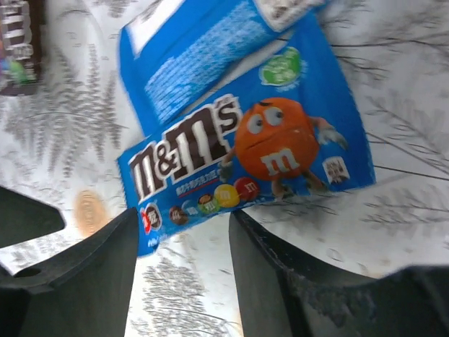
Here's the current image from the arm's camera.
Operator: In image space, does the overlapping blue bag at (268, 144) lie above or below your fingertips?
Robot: above
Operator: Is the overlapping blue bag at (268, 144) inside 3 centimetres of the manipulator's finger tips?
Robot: nope
